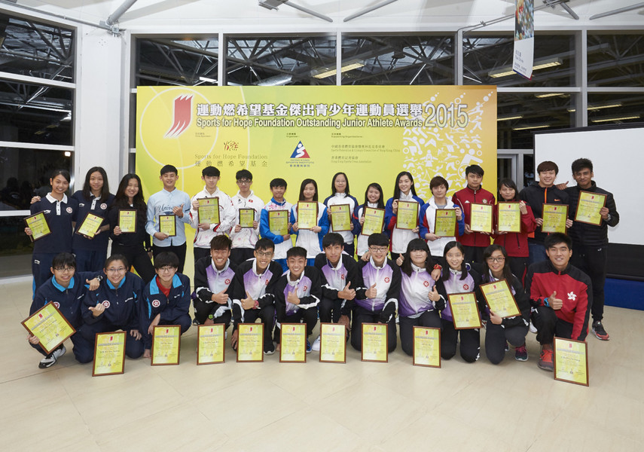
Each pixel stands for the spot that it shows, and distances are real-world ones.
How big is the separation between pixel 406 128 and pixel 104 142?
4.66m

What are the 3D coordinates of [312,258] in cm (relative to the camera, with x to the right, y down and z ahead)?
(-10, 34, 372)

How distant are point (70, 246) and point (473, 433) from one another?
147 inches

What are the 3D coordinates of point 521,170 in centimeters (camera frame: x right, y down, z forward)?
(318, -88, 571)

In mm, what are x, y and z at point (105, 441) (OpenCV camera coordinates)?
(-1086, 1077, 1796)

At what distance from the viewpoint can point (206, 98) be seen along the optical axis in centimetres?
524

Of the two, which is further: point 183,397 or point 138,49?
point 138,49

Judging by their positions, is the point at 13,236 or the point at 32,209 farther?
the point at 13,236

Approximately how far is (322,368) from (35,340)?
1982mm

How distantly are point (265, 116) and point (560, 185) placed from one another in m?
3.78

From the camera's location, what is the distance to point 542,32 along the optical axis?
569 centimetres

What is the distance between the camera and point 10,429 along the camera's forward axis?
1896 mm

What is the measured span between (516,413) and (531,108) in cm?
524

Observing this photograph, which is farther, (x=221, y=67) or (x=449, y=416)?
(x=221, y=67)

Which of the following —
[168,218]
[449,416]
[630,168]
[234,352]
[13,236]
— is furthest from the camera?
[13,236]

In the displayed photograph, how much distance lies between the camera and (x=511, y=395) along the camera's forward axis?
2.28 metres

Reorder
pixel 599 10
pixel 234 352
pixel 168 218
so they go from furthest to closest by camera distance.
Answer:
pixel 599 10, pixel 168 218, pixel 234 352

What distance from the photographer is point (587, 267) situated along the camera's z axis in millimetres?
3490

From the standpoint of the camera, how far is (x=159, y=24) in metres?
5.80

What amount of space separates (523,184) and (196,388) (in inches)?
220

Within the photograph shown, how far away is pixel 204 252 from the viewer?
3.74 meters

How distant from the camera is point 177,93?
526 centimetres

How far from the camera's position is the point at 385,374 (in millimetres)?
2553
